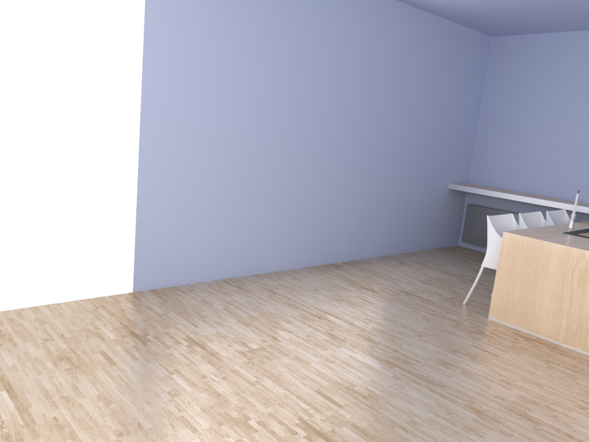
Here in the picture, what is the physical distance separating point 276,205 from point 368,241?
142cm

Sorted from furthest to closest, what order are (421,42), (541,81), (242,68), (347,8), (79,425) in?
(541,81), (421,42), (347,8), (242,68), (79,425)

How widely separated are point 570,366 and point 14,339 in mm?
3455

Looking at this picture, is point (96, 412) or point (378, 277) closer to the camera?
point (96, 412)

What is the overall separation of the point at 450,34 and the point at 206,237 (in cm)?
374

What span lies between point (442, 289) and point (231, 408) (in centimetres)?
287

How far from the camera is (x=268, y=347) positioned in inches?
125

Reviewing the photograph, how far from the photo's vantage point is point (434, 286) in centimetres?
486

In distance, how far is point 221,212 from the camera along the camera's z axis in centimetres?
427

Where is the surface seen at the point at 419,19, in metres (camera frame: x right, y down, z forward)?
(1.32, -2.14, 5.42)

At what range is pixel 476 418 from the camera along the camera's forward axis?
8.52 feet

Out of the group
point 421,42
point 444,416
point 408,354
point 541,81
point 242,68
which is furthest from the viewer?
point 541,81

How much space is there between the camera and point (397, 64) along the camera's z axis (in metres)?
5.34

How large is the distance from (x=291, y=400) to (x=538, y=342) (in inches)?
82.8

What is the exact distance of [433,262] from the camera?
5785mm

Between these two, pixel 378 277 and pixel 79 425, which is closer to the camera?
pixel 79 425

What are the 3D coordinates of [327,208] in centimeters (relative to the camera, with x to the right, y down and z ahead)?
(33, -13, 509)

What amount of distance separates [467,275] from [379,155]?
1.57 m

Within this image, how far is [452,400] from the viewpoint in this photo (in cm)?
274

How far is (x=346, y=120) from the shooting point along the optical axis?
5.02 meters

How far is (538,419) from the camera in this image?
8.66 ft

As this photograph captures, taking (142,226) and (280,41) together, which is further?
(280,41)

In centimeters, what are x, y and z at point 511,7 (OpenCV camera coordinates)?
(210, -208, 496)
